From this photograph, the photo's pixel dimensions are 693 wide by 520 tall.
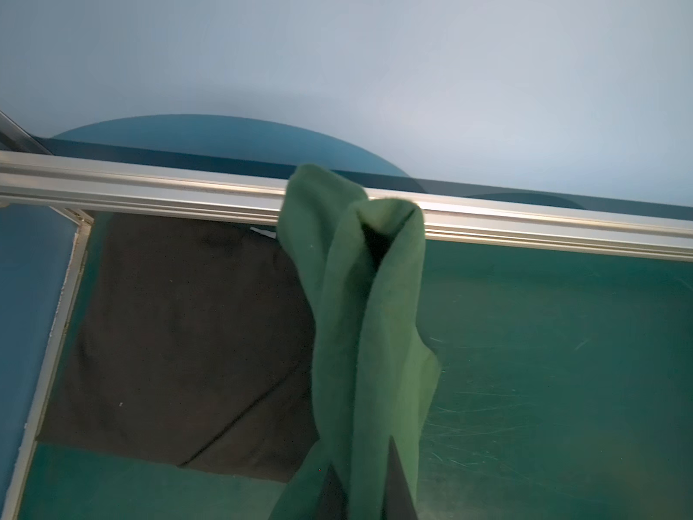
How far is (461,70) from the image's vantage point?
0.634 ft

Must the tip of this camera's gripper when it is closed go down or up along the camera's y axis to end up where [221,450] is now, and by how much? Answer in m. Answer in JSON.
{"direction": "down", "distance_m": 0.106}

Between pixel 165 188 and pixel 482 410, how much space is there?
372 millimetres

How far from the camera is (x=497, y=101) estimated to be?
0.694 ft

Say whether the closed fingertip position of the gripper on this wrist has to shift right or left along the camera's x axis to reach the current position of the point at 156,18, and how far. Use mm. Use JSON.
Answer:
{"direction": "left", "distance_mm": 112}

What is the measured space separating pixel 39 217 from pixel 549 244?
1.679ft

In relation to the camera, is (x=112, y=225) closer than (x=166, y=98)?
No

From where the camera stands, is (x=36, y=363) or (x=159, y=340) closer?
(x=159, y=340)

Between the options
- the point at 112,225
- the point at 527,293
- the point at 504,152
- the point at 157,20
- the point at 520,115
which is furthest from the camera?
the point at 527,293

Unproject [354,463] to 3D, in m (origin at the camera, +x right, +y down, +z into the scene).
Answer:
(0.002, 0.049, 0.073)

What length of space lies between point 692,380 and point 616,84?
371 mm

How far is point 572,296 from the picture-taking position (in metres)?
0.348

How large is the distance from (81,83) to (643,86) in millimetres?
387

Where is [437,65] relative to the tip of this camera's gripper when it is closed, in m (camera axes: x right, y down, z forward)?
(0.056, -0.172, 0.099)

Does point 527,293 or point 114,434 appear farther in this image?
point 527,293

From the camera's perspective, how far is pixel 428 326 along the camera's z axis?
0.326 m

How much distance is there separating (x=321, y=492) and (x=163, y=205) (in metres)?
0.263

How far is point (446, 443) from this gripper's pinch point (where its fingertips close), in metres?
0.257

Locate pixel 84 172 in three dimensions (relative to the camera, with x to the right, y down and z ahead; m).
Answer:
(-0.216, -0.067, 0.254)

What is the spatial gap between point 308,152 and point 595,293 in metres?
0.381

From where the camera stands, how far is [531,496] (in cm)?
28.2

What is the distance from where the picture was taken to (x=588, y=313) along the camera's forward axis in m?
0.343

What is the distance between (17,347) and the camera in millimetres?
279

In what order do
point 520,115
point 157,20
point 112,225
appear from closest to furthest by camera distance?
point 157,20 → point 520,115 → point 112,225

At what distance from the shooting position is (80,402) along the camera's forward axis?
26.2 centimetres

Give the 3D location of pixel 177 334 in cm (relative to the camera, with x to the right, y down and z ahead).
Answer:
(-16.0, 6.6, 28.1)

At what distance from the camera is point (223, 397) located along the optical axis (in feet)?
0.886
